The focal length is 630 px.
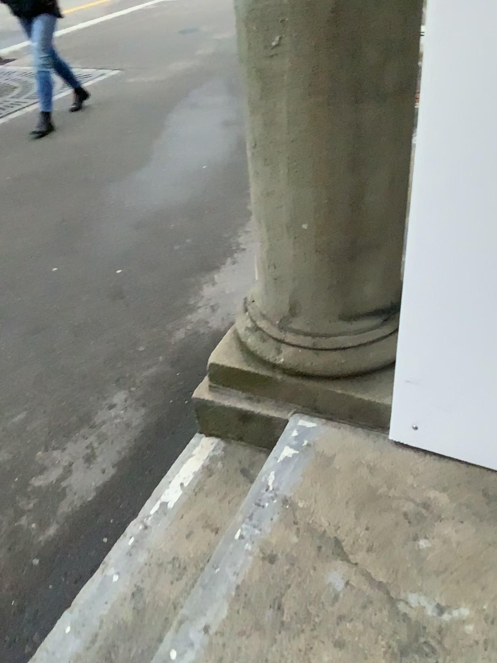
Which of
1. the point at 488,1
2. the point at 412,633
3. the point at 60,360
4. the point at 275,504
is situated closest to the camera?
the point at 488,1

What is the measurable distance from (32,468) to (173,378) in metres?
0.59

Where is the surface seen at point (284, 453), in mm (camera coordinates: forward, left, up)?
(1693, -96, -328)

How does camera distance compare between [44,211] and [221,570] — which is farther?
[44,211]

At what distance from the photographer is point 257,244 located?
168 cm

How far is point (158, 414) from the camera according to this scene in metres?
2.19

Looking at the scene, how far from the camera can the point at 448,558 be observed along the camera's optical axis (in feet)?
4.56

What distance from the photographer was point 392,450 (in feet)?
5.48

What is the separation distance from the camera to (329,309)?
169 centimetres

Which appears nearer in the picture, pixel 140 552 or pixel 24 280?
pixel 140 552

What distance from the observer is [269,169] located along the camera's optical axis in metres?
1.51

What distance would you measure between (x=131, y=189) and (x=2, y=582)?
276 cm

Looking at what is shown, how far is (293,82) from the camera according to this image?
1358 mm

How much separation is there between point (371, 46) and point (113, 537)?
1.39m

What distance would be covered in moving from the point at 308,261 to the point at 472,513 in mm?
725

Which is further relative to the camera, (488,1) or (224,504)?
(224,504)

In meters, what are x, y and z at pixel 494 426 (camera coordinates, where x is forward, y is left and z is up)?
(1.49, -0.58, -0.23)

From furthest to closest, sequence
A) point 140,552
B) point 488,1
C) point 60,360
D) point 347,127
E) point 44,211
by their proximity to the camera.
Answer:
point 44,211 → point 60,360 → point 140,552 → point 347,127 → point 488,1

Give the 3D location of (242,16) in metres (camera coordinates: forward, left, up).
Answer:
(1.34, 0.01, 0.66)

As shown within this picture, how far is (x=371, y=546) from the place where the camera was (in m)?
1.43

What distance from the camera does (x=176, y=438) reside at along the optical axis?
2.06m

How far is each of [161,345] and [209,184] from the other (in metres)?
1.71

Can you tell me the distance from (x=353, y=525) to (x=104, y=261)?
2.13m
